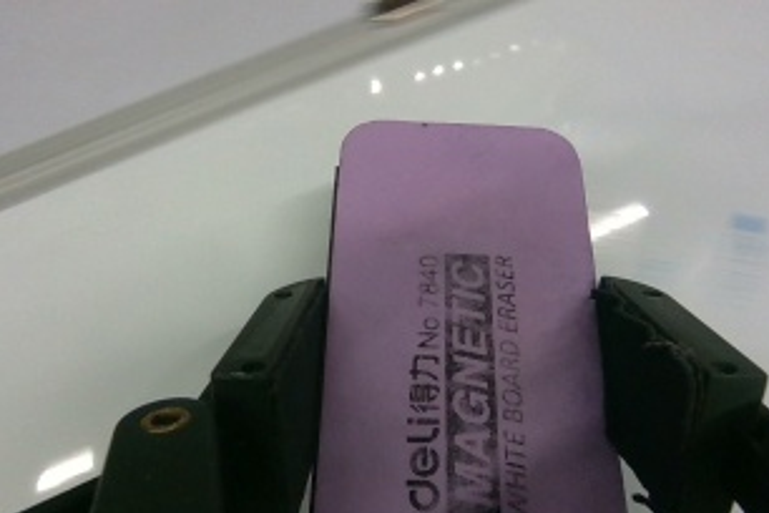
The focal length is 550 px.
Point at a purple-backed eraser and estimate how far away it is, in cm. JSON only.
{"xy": [471, 511], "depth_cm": 7.6}
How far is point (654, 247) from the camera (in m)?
0.135
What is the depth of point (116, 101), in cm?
17.1
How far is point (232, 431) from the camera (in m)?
0.067
